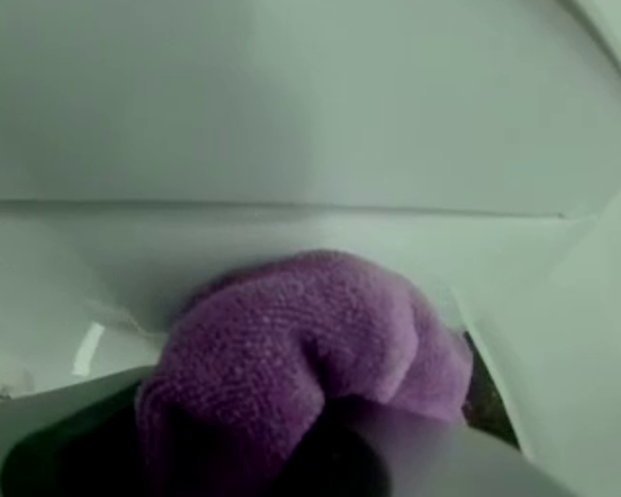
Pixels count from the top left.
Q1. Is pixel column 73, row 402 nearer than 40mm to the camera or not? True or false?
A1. false

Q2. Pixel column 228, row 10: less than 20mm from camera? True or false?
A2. false

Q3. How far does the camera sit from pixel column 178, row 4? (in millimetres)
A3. 47

